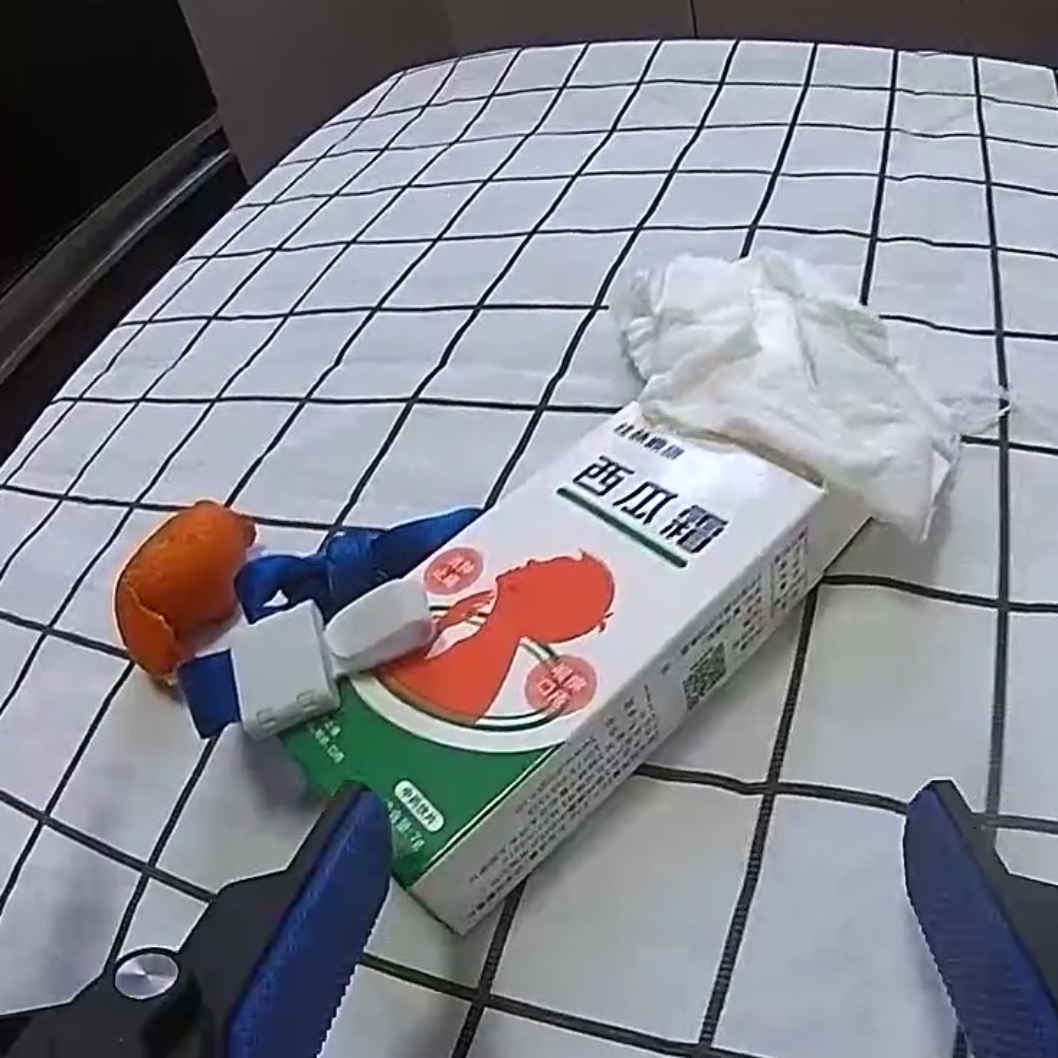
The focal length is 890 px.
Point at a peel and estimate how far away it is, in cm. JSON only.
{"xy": [183, 583], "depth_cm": 18.4}
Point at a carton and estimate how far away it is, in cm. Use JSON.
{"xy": [615, 648], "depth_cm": 14.3}
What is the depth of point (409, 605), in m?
0.147
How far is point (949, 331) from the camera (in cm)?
22.7
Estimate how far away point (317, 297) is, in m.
0.293
